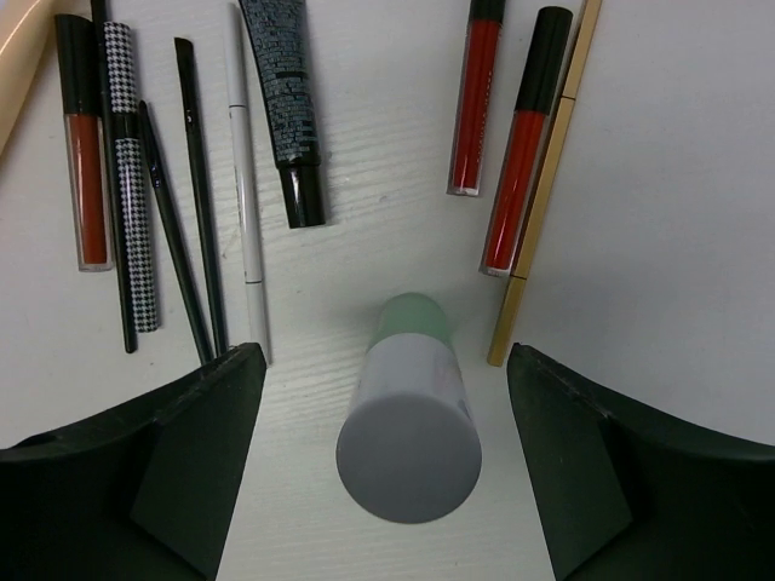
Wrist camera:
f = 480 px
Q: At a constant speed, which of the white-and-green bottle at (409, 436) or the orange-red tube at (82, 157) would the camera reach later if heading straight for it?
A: The orange-red tube
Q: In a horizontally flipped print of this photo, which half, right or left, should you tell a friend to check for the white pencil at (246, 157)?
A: Right
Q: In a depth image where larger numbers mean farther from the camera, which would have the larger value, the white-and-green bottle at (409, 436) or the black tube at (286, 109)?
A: The black tube
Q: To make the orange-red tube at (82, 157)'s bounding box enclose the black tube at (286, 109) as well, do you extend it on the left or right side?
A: Right
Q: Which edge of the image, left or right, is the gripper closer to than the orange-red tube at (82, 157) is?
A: Right
